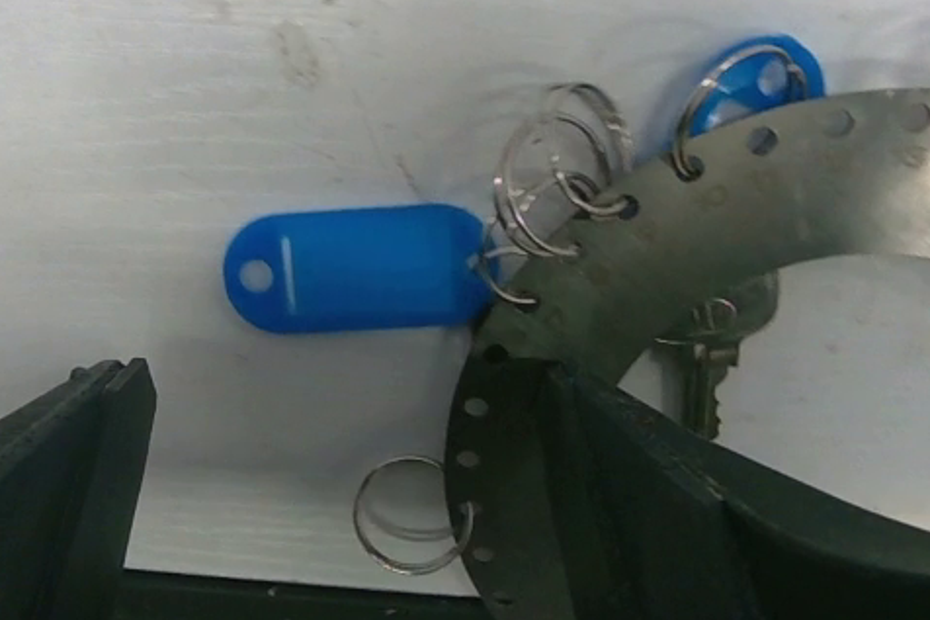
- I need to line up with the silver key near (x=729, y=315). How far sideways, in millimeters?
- Right 68mm.
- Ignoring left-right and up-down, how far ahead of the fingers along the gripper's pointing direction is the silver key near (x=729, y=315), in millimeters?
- About 8mm.
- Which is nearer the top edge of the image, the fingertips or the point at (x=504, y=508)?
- The fingertips.
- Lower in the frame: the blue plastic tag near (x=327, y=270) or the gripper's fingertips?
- The gripper's fingertips.
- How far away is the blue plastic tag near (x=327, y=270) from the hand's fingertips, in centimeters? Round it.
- About 2cm.
